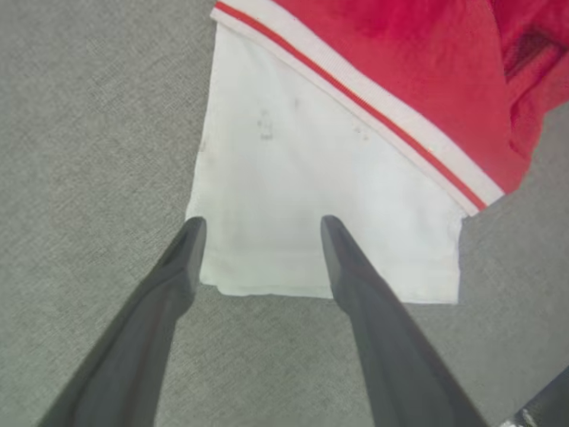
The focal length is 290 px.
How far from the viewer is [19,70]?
13.9 cm

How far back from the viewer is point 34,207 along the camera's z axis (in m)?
0.140

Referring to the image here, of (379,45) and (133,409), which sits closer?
(133,409)

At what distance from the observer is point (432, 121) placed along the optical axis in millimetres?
142

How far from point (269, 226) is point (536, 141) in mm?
142

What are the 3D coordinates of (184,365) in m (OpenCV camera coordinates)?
(-0.051, 0.077, 0.148)

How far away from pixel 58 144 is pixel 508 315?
0.858ft

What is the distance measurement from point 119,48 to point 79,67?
0.023 m

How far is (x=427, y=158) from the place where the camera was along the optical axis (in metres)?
0.144

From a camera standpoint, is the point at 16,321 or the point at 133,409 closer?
the point at 133,409

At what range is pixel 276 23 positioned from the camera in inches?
5.43

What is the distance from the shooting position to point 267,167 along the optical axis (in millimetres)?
143

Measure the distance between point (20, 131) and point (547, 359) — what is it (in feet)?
1.065

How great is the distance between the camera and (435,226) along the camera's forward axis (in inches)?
5.99

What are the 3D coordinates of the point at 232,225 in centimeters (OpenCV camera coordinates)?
(-2.6, 0.6, 14.4)

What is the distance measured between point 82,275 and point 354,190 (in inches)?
5.65

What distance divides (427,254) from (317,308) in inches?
2.51

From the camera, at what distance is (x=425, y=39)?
0.138m

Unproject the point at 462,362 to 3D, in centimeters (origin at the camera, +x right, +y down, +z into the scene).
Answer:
(10.1, 8.5, 16.8)

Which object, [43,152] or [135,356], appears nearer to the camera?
[135,356]

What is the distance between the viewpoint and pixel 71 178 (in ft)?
0.459
